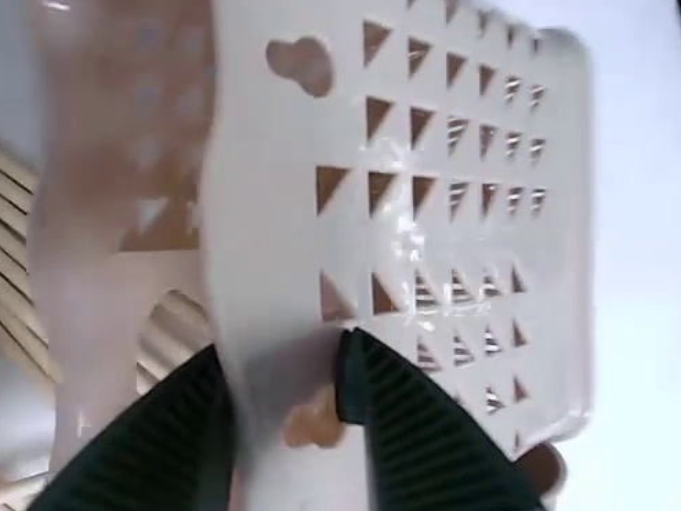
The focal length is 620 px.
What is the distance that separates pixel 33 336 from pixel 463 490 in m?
0.157

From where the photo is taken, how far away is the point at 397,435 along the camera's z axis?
0.332 feet

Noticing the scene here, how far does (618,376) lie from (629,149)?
110 millimetres

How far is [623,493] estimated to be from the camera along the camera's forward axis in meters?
0.303

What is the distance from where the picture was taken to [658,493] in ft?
1.027

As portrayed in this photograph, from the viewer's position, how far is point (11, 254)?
194 millimetres

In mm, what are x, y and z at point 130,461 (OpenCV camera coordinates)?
(-32, 31, 93)

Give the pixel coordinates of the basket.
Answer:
[452,147]

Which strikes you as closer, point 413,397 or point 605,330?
point 413,397

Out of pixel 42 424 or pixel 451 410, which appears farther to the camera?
pixel 42 424

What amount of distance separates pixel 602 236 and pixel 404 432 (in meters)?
0.234

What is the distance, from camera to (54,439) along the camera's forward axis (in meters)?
0.200

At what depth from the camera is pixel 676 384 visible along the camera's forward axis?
320mm

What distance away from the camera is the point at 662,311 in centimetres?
31.7

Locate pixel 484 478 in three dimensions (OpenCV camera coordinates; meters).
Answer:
(0.021, 0.033, 0.091)

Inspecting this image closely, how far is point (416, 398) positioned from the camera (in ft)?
0.368

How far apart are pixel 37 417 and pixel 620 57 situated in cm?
29.6

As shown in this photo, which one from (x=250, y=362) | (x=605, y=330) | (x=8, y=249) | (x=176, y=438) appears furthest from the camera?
(x=605, y=330)
